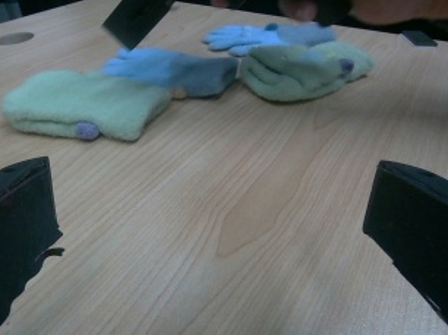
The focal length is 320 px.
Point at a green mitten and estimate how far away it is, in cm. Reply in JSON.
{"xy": [62, 98], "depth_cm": 23.0}
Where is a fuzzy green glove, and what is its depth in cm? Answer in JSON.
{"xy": [290, 73], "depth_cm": 24.7}
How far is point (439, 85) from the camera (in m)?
0.270
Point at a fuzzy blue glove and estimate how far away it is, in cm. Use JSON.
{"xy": [237, 38], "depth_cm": 34.8}
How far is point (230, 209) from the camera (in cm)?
16.9
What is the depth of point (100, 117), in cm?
21.8
